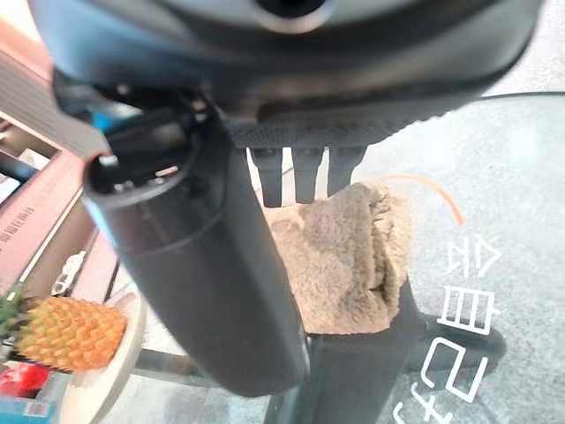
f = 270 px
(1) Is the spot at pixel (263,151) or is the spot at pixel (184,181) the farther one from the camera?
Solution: spot at pixel (263,151)
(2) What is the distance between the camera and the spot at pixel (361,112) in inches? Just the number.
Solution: 2.3
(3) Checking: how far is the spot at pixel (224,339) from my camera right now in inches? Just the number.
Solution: 2.8
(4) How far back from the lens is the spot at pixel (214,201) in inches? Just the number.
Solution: 2.2
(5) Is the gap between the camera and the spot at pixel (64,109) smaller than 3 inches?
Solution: yes
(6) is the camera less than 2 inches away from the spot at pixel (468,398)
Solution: no
